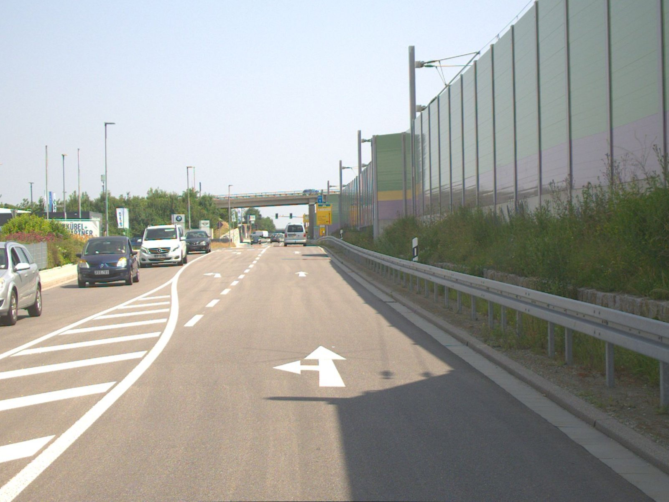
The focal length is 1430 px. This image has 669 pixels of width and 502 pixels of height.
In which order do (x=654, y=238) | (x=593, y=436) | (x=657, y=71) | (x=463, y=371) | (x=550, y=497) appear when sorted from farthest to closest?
(x=657, y=71)
(x=654, y=238)
(x=463, y=371)
(x=593, y=436)
(x=550, y=497)

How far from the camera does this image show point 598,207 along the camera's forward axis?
82.0 ft

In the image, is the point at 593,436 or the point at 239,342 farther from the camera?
the point at 239,342

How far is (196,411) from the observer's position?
39.3 ft

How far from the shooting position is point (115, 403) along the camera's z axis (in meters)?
12.5

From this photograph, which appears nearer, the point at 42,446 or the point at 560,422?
the point at 42,446

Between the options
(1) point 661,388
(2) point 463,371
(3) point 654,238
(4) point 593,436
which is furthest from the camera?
(3) point 654,238

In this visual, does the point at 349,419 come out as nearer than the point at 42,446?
No

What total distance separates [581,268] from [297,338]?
15.1 ft

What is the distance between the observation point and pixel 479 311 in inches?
1026

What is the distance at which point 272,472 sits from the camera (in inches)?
356

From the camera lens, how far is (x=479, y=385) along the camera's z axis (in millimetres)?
14192

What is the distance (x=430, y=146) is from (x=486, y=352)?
163 feet

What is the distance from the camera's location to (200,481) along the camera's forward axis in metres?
8.69

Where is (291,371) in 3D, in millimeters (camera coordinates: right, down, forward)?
(-463, 1287, 15420)

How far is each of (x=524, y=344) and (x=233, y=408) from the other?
273 inches

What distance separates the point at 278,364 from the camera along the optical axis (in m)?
16.3

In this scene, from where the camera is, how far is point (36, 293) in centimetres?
2574

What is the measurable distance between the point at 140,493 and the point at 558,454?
310cm

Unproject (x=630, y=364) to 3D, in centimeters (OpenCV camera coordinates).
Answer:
(305, 117, 1483)

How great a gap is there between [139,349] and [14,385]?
4050 millimetres

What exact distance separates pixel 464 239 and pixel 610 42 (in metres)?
17.7

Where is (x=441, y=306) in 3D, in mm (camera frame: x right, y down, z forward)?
(2061, 1062, 27549)
